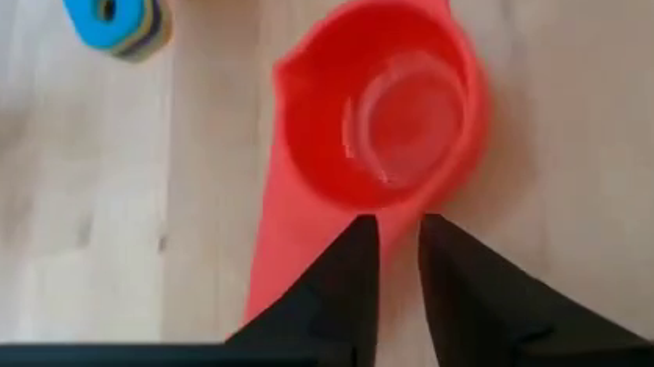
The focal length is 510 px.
### I want to know how far the spot at column 451, row 236 is from the camera.
Options: 4 in | 7 in
4 in

### What's the depth of the spot at column 344, row 119 in this frame?
Options: 6 in | 3 in
6 in

### Depth estimate for the spot at column 280, row 235, please.
Options: 13 in | 9 in | 6 in
6 in

### What distance is there between the red measuring cup @ column 384, row 119 and the spot at column 188, row 158?
Options: 1 in | 2 in | 4 in
4 in

### Please report the distance between the lens and the red measuring cup @ column 384, row 119.
Options: 6 in | 9 in
6 in

### Depth-wise, how much farther is the spot at column 188, row 158 than the spot at column 310, row 124?
Options: 2 in | 1 in
2 in

### depth of the spot at column 490, row 352
Options: 6 in | 3 in
3 in

